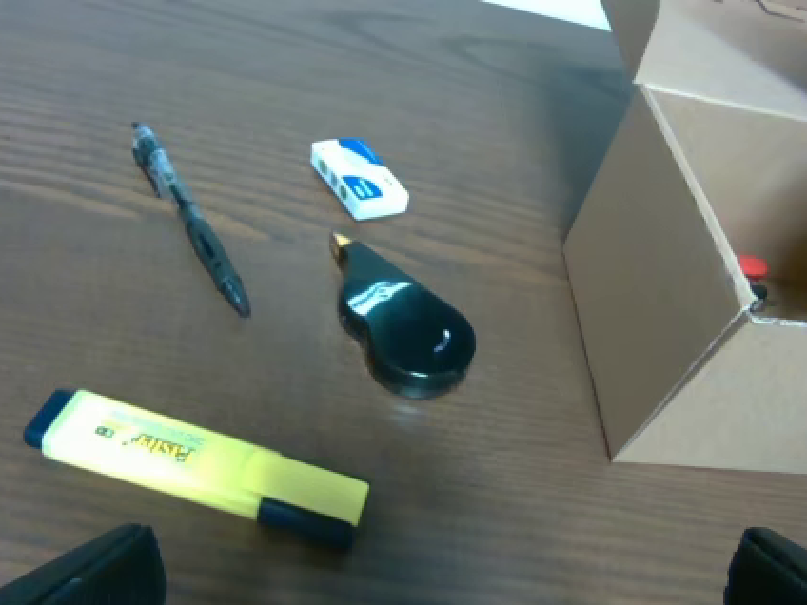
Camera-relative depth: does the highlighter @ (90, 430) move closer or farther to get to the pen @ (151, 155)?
farther
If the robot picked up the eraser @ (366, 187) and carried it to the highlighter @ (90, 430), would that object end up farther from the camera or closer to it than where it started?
closer
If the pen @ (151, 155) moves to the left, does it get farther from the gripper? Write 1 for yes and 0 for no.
1
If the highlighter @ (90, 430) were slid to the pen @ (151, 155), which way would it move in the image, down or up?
up
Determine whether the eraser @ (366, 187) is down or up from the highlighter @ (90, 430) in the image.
up
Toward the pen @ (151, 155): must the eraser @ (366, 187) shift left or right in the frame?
left
